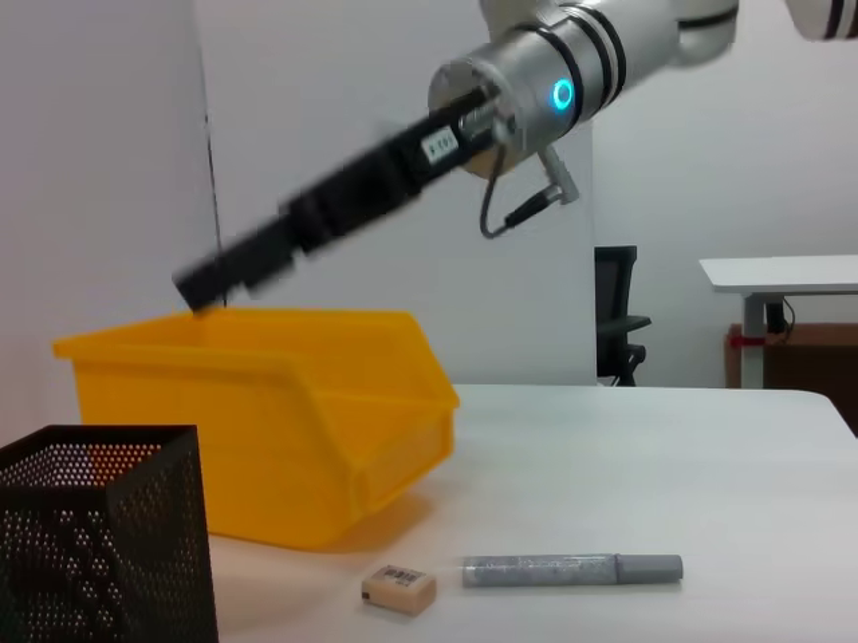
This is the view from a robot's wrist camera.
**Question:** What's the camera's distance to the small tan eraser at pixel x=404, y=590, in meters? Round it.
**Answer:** 0.40 m.

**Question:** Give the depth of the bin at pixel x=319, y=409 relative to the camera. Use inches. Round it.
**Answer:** 17 in.

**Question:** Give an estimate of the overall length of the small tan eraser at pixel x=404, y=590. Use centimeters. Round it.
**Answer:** 4 cm.

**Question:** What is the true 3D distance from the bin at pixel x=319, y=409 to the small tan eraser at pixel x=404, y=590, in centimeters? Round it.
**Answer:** 10 cm.

